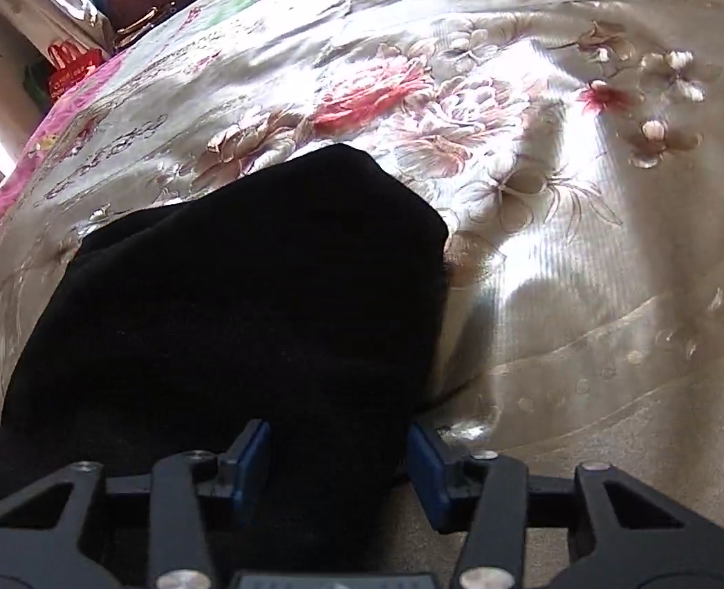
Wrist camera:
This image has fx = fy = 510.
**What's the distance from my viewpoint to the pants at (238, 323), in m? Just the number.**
0.155

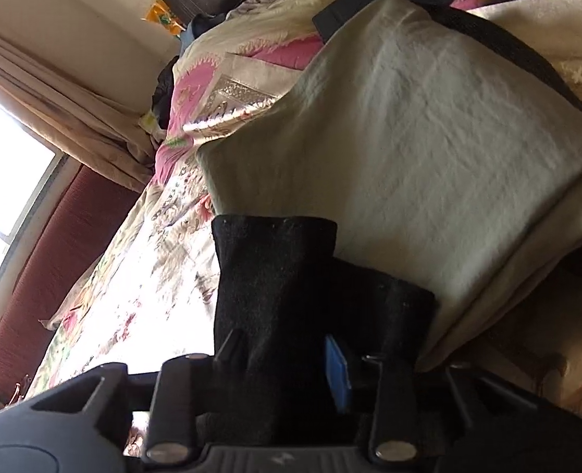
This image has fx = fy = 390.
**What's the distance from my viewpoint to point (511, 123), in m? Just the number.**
0.113

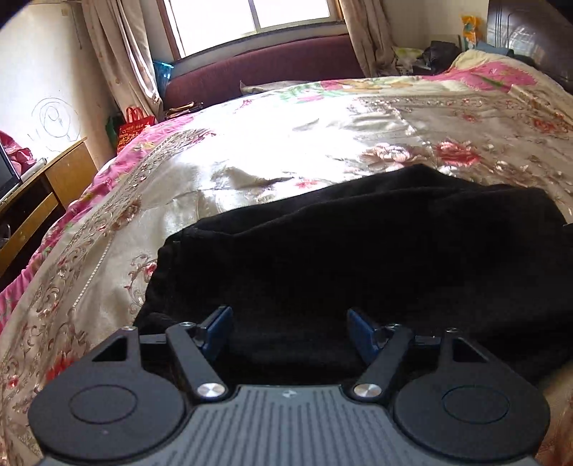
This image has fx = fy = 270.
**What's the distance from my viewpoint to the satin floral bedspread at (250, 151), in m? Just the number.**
0.444

